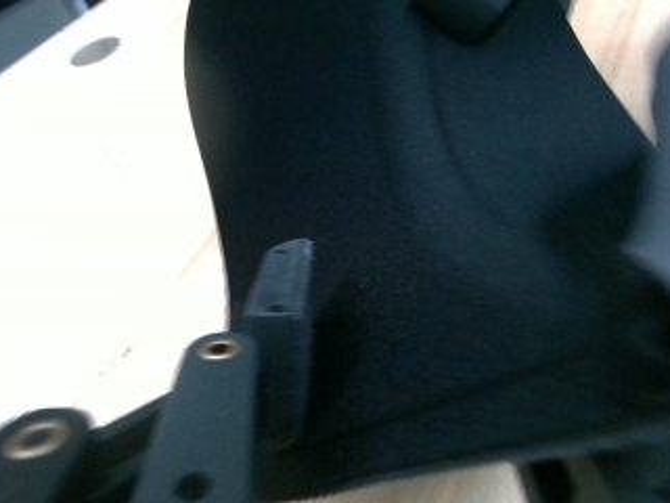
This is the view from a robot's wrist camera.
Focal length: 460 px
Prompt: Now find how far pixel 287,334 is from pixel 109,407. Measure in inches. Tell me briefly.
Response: distance from pixel 109,407 to pixel 287,334 is roughly 6.3 in

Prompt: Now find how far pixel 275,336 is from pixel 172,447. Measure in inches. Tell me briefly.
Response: distance from pixel 172,447 to pixel 275,336 is roughly 1.2 in

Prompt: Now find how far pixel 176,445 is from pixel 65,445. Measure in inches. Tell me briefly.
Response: distance from pixel 65,445 to pixel 176,445 is roughly 0.5 in

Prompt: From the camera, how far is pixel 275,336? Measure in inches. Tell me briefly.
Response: The picture puts pixel 275,336 at a depth of 3.2 in.

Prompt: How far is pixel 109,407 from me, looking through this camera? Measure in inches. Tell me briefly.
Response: The picture puts pixel 109,407 at a depth of 7.9 in.

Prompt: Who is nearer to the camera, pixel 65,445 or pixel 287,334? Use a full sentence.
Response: Of pixel 65,445 and pixel 287,334, the lower depth value goes to pixel 65,445.

